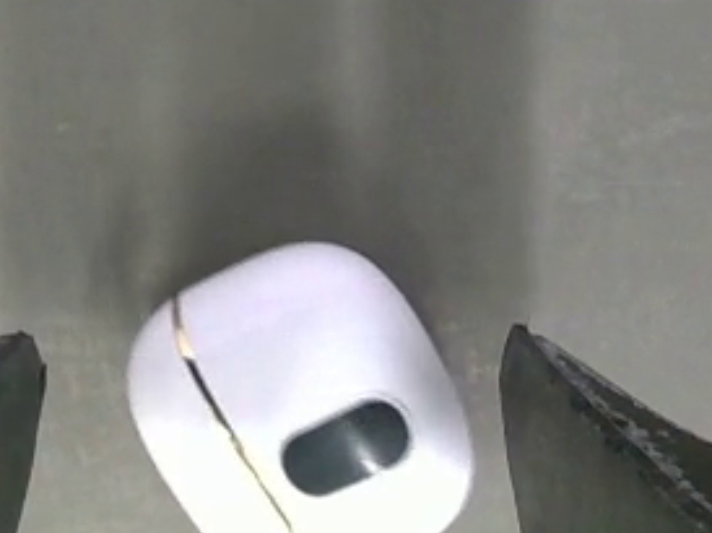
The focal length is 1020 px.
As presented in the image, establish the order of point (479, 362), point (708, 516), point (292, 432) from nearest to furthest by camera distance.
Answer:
point (708, 516) < point (292, 432) < point (479, 362)

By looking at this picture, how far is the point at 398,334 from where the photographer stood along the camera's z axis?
14.9cm

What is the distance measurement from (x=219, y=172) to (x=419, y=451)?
0.167 ft

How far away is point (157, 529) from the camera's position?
0.180 metres

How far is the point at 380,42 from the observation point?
0.484 feet

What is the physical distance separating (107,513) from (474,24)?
0.339 feet

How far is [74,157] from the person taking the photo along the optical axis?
0.150 meters

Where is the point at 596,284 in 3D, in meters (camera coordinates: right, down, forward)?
(0.039, 0.003, 0.168)

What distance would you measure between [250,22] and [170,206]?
0.031m

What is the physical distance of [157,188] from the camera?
0.503 feet

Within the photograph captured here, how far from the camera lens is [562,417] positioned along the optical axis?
11.9cm

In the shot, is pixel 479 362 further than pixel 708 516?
Yes

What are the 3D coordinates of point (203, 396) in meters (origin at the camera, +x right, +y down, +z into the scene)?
(-0.022, 0.018, 0.144)

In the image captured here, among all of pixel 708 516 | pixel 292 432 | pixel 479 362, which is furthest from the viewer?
pixel 479 362

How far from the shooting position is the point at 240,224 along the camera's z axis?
0.157m

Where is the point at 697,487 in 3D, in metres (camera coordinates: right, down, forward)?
(0.030, 0.020, 0.093)

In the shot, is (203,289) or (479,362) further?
(479,362)

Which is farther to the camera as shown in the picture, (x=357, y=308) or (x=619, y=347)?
(x=619, y=347)

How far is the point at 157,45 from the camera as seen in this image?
0.144 metres

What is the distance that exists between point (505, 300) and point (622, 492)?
7.1 cm

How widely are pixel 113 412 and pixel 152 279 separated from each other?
0.025 metres

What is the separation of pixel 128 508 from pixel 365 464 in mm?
52

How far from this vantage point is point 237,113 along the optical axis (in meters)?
0.150
